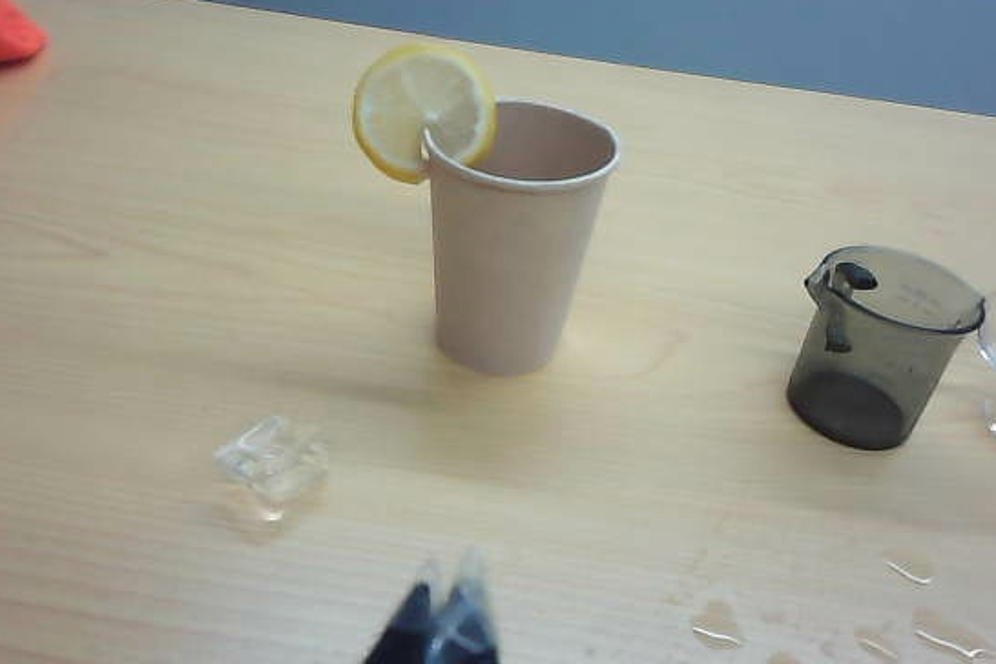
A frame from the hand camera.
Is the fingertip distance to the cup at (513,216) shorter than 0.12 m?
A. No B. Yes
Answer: A. No
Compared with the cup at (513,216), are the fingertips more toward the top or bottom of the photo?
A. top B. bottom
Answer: B. bottom
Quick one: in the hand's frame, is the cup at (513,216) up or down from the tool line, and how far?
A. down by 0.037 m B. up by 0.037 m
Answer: A. down by 0.037 m
